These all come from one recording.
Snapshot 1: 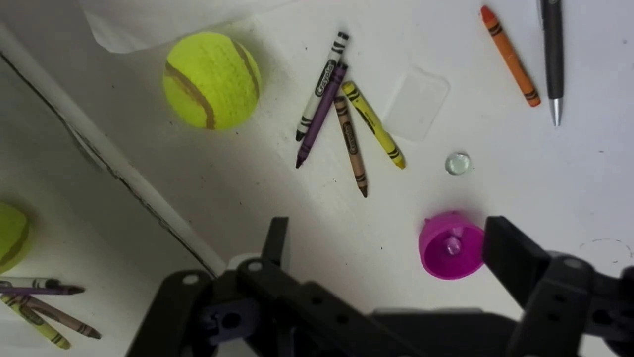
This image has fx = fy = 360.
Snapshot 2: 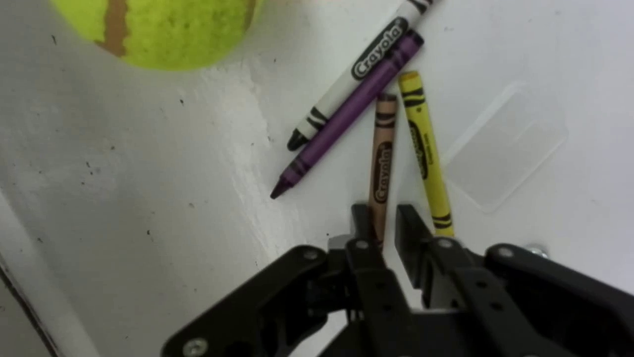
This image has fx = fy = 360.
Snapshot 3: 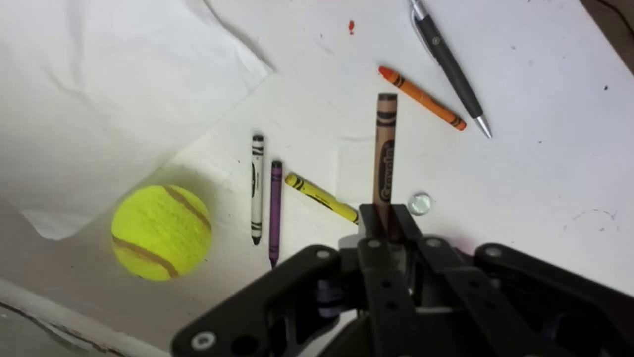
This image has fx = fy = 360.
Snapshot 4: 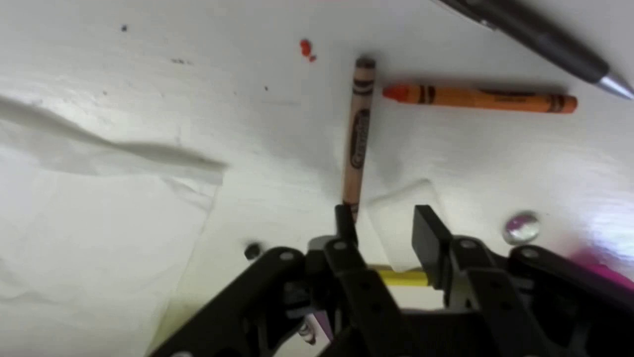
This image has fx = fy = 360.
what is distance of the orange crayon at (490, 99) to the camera Close to 151 mm.
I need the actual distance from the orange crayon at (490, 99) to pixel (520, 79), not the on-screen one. Roughly 15 mm in a straight line.
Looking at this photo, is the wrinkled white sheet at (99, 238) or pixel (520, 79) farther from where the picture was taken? That would be the wrinkled white sheet at (99, 238).
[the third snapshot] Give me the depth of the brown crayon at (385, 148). Maybe 151 mm.
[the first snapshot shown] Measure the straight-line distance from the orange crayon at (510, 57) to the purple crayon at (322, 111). Somewhere around 141 mm.
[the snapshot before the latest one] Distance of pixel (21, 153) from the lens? Looks like 247 mm.
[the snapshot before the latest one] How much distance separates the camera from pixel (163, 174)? 268 mm or so.
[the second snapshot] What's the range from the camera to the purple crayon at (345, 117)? It's 149 mm away.
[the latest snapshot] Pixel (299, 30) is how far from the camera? That's 133 mm.
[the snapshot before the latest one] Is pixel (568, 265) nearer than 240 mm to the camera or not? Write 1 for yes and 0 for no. 0
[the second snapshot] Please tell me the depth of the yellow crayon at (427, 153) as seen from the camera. It's roughly 156 mm from the lens.
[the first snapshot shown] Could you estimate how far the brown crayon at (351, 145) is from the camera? Around 289 mm.
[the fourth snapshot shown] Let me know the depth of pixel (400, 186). It's roughly 175 mm from the lens.
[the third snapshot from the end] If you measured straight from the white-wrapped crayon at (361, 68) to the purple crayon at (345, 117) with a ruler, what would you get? approx 20 mm
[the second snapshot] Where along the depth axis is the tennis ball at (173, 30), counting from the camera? 95 mm from the camera.
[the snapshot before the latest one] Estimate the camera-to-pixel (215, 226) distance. Approximately 288 mm.
